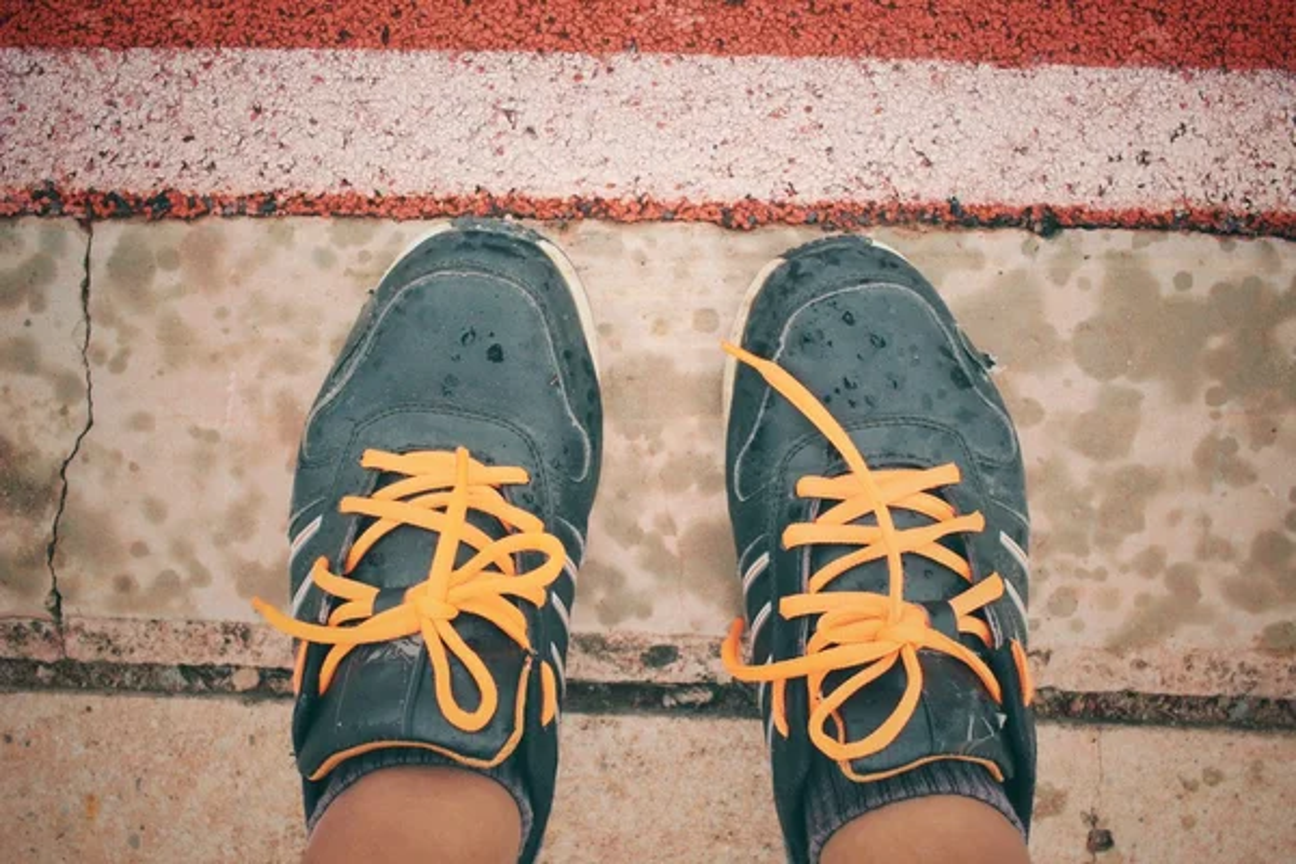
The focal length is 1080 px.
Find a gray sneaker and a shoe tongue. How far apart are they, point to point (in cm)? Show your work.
Gray sneaker: pixel (878, 530), depth ≈ 37.7 cm
Shoe tongue: pixel (942, 675), depth ≈ 35.4 cm
Offset in the image plane ≈ 4.8 cm
Depth offset = 37.7 − 35.4 = 2.3 cm
Straight-line distance = √(offset in the image plane² + depth offset²) = √(4.8² + 2.3²) = 5.3 cm
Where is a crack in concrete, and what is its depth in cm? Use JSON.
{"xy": [81, 437], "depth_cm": 42.9}
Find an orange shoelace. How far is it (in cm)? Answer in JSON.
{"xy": [865, 612], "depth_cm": 36.6}
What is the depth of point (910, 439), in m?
0.393
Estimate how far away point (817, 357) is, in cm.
39.9
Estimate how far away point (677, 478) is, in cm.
41.8
